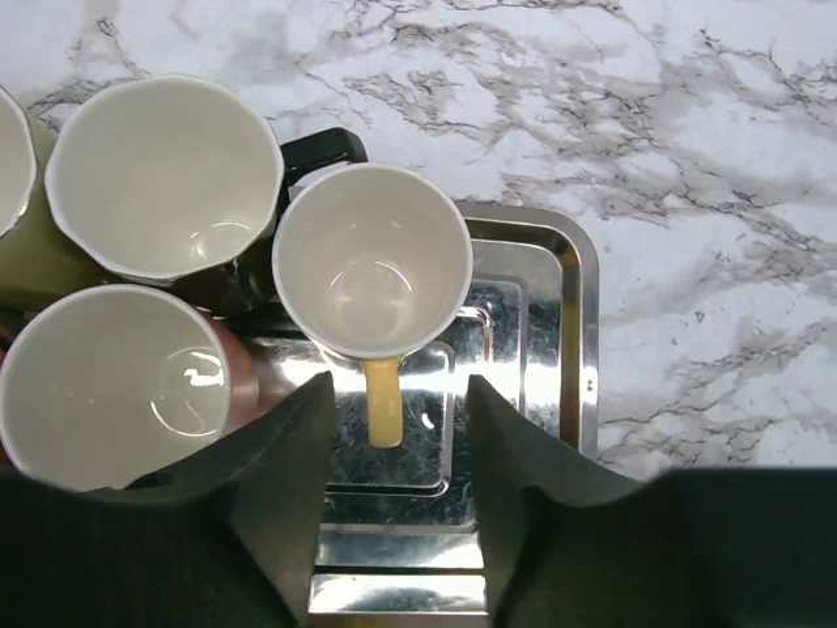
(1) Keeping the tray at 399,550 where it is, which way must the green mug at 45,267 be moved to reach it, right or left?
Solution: right
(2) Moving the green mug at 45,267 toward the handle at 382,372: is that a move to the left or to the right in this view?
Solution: right
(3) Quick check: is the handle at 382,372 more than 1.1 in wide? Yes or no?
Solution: no
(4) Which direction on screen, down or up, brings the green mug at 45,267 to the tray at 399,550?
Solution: down
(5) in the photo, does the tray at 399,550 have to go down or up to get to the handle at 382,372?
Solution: up
